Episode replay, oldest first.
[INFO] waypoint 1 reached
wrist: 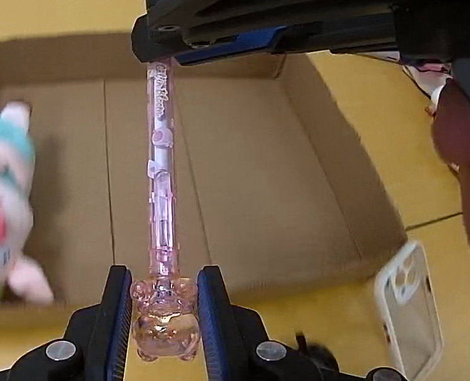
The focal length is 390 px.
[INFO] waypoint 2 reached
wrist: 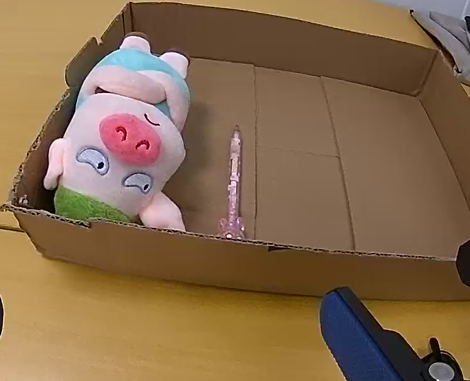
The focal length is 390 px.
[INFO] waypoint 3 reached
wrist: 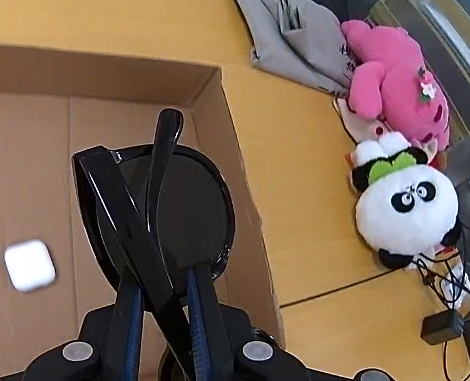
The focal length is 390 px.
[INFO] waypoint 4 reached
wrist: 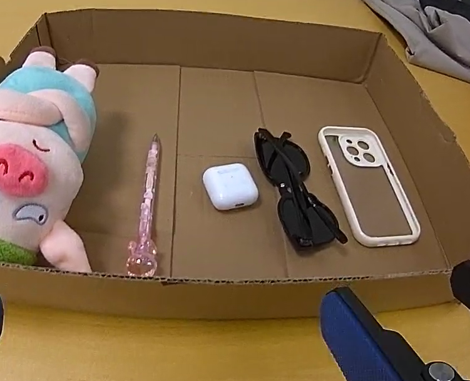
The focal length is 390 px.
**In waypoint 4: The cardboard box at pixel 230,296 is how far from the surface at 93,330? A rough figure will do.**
Approximately 11cm

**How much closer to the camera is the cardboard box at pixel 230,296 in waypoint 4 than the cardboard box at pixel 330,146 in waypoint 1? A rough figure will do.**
27cm

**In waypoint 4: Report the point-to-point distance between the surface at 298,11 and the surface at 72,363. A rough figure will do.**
Approximately 70cm

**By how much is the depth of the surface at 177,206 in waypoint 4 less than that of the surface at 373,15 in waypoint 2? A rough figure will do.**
46cm

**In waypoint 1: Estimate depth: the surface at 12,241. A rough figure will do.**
Approximately 28cm

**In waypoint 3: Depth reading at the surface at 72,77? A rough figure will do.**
Approximately 40cm

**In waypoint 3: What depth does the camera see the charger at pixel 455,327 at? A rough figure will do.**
Approximately 52cm

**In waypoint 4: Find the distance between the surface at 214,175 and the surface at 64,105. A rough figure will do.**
Approximately 14cm

